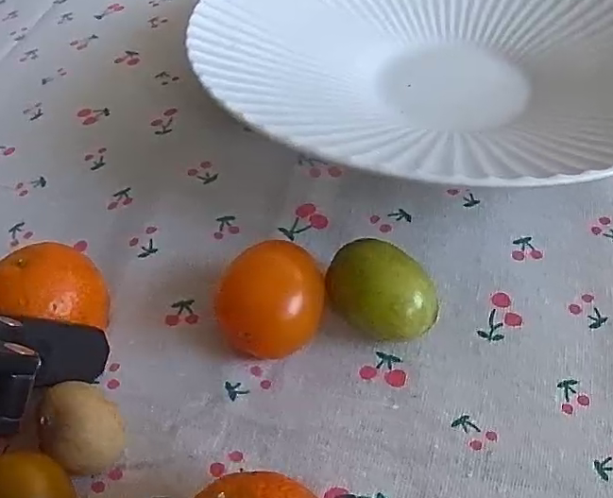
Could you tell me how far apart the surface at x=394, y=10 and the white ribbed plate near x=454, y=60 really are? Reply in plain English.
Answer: The Euclidean distance from the surface at x=394, y=10 to the white ribbed plate near x=454, y=60 measures 1.6 inches.
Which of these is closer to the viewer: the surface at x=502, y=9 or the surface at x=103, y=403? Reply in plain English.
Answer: Of the surface at x=502, y=9 and the surface at x=103, y=403, nearest the camera position is the surface at x=103, y=403.
